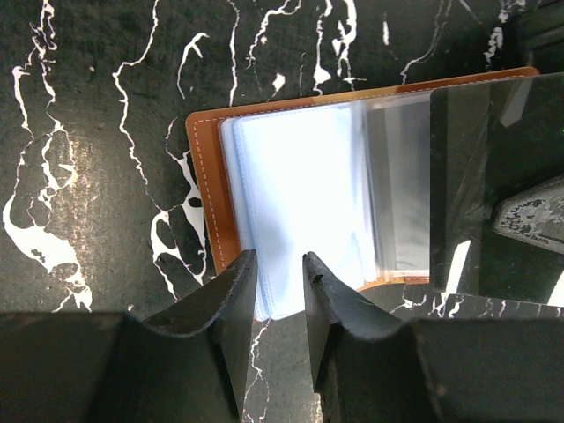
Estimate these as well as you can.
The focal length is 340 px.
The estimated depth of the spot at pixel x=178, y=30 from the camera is 0.14 m.
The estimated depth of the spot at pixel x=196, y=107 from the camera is 0.15 m.
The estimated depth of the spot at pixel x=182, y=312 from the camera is 0.08 m.
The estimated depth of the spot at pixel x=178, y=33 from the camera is 0.14 m.
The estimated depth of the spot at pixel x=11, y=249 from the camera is 0.14 m.
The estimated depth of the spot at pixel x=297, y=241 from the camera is 0.17 m.
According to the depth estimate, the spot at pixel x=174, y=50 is 0.14 m from the camera.
